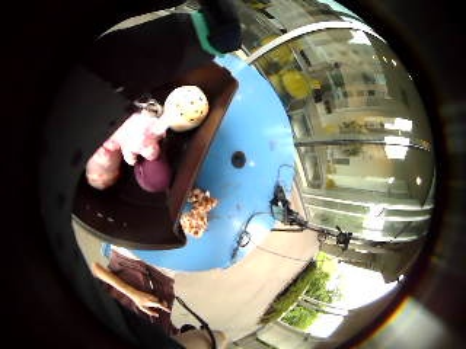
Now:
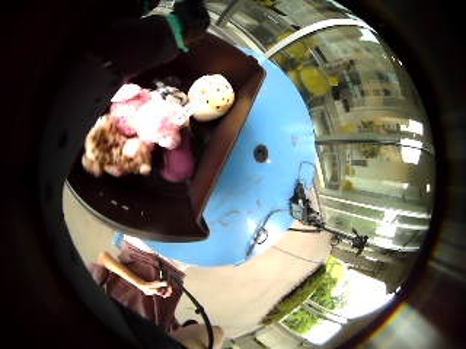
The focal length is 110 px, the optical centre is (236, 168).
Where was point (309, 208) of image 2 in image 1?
[289, 209]
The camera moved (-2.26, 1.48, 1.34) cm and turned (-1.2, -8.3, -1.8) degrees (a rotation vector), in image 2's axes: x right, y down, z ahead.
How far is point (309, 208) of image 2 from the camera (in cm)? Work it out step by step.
In image 1: (289, 209)
Lens distortion: too large to triangulate
Estimated depth ≈ 48.0 cm
